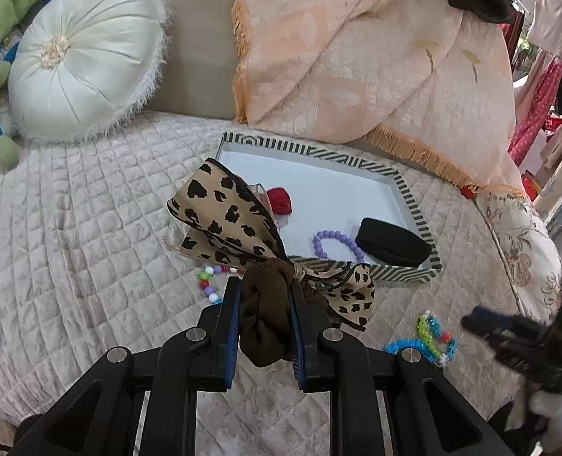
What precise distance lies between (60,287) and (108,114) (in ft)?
1.023

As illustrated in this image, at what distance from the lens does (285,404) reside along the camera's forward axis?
7.72 inches

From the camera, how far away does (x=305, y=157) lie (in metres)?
0.435

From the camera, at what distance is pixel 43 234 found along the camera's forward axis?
230 millimetres

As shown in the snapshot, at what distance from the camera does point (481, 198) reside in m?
0.595

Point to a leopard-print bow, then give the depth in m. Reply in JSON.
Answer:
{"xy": [223, 219], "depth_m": 0.127}

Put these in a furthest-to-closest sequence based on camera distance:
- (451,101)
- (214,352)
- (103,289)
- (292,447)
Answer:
(451,101) → (103,289) → (292,447) → (214,352)

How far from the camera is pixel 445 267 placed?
370mm

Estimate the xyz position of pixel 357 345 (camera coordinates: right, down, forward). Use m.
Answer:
(0.024, 0.036, 0.072)

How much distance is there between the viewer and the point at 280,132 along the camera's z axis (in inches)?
19.90

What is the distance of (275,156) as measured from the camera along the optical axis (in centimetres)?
43.0

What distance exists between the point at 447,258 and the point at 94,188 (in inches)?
22.76

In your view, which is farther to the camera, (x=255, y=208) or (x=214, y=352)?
(x=255, y=208)

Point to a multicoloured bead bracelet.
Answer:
(209, 282)

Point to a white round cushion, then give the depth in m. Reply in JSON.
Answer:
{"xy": [84, 59], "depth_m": 0.279}

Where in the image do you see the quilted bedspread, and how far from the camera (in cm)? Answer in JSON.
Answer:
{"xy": [55, 244], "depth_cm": 22.7}

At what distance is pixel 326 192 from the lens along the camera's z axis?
0.409 metres

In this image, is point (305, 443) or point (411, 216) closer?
point (305, 443)

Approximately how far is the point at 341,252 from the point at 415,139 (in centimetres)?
36.3

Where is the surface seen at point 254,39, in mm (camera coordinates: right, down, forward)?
(-44, -354, 393)

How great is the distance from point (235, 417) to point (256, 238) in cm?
16.9

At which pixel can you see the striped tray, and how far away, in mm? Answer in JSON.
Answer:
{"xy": [413, 206], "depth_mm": 403}

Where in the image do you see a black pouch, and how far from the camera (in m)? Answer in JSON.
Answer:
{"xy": [392, 242], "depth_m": 0.328}
